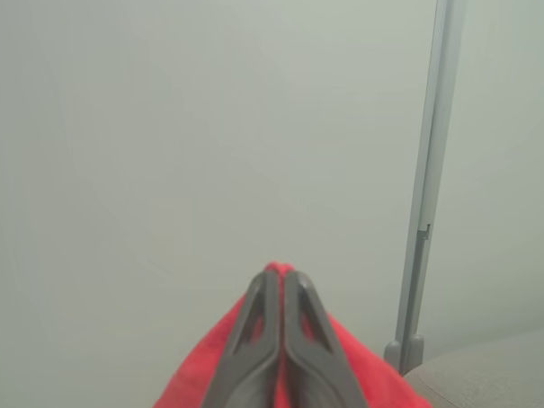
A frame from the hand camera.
How far is the surface at column 503, row 20 beyond the surface at column 154, row 19 as seen from the camera? (Unit: centimeters) Approx. 27.1cm.
What's the range from the camera to the surface at column 112, row 373? (Unit: centimeters) Approx. 69.5cm.
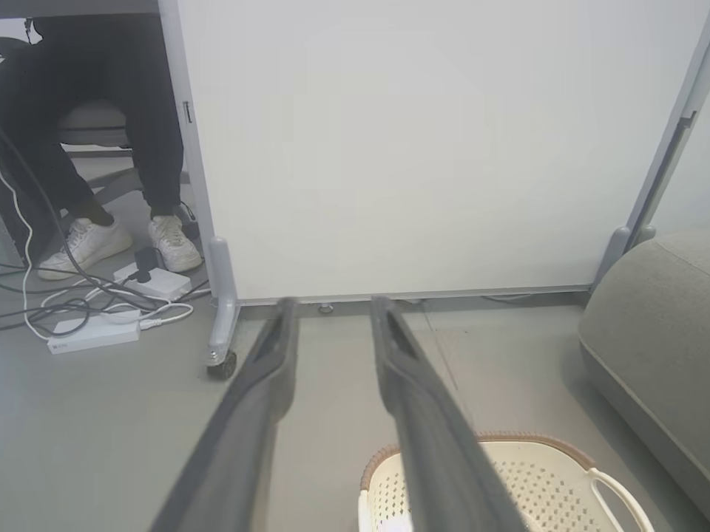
How far is the surface at column 113, row 174 beyond the surface at column 245, row 169 as seen from the camera? (Unit: centimeters) Approx. 72.2cm.
What's the range from the camera to the surface at column 367, row 273? (Unit: centimeters) Approx. 87.5cm.
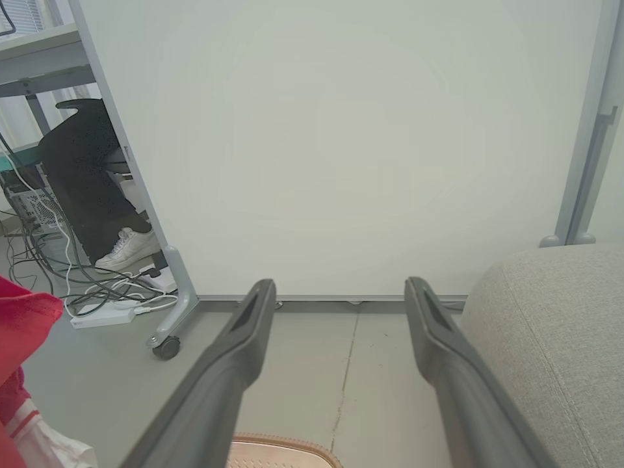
How far is the surface at column 446, row 104 beyond the seat near column 621, row 337 as seen from the camera? (Unit: centimeters) Approx. 36.8cm.
What's the range from the camera to the surface at column 573, row 69? (Unit: centimeters) Approx. 55.9cm.
